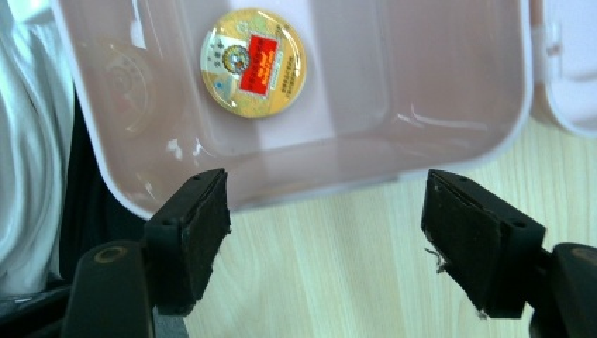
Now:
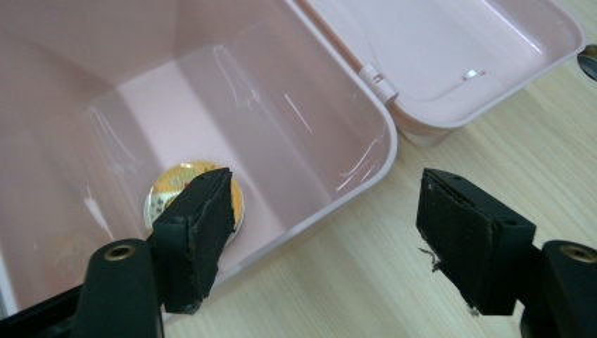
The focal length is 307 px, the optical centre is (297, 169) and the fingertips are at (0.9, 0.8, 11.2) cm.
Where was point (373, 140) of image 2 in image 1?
[480, 123]
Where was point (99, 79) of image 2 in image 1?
out of view
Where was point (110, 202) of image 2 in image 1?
[166, 19]
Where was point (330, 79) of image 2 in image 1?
[488, 12]
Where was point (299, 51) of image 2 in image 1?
out of view
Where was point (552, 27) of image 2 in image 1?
out of view
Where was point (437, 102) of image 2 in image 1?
[583, 86]
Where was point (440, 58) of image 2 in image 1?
out of view
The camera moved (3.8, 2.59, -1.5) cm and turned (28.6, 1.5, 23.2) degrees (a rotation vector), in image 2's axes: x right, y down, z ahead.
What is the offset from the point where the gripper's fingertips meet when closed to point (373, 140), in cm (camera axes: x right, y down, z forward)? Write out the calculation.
Same point in image 1: (480, 123)
Lens distortion: small
With the camera's turn undone = (480, 123) rotated by (-28.6, -1.5, -23.2) degrees = (467, 208)
Disparity in x = 467 - 373 = 94 px
Pixels from centre = 467 - 297 = 170 px
Depth = (focal length × move right - pixels from centre × move ahead) / disparity = (307 × 3.8 - 170 × (-1.5)) / 94 = (1166.6 - (-255)) / 94 = 1421.6 / 94 = 15.1 cm
Right of the camera = (x - centre x) × depth / focal length = (373 - 297) × 15.1 / 307 = 3.7 cm
Down from the camera = (y - centre y) × depth / focal length = (140 - 169) × 15.1 / 307 = -1.4 cm
Offset = (right, down, depth) - fingertips = (3.7, -1.4, 15.1) - (0.9, 0.8, 11.2) = (2.8, -2.2, 3.9) cm
Between the fingers? no
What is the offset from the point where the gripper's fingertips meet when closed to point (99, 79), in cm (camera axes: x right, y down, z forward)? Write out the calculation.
Same point in image 1: out of view, so can't triangulate
Estimated depth ≈ 25.8 cm
Right of the camera ≈ -16.9 cm
Down from the camera ≈ -7.7 cm
Offset = (right, down, depth) - fingertips = (-16.9, -7.7, 25.8) - (0.9, 0.8, 11.2) = (-17.8, -8.5, 14.6) cm
Between the fingers? no
